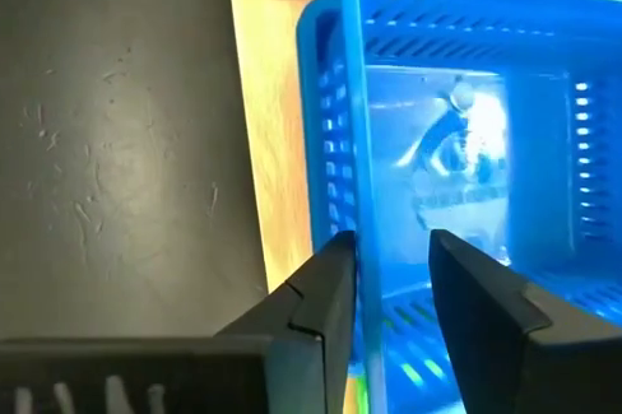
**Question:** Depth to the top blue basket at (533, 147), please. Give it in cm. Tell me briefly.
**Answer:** I'd say 23.5 cm.

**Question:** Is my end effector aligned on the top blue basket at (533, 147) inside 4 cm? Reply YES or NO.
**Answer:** NO

